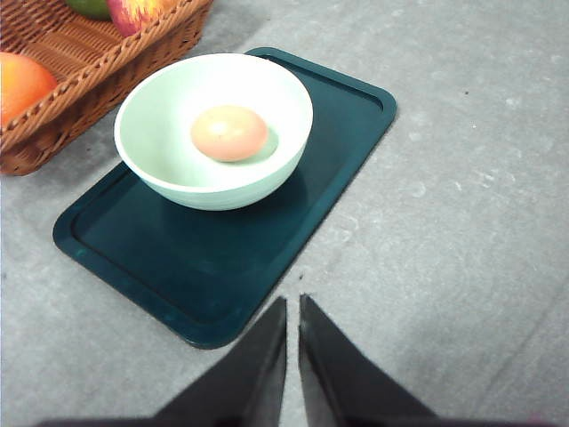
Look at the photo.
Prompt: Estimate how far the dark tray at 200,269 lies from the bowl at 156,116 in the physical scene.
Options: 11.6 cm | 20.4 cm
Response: 11.6 cm

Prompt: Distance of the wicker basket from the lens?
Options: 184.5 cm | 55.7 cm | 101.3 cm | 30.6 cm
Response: 30.6 cm

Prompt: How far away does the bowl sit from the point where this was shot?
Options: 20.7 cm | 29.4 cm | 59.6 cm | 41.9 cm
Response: 29.4 cm

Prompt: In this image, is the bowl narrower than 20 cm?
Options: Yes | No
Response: Yes

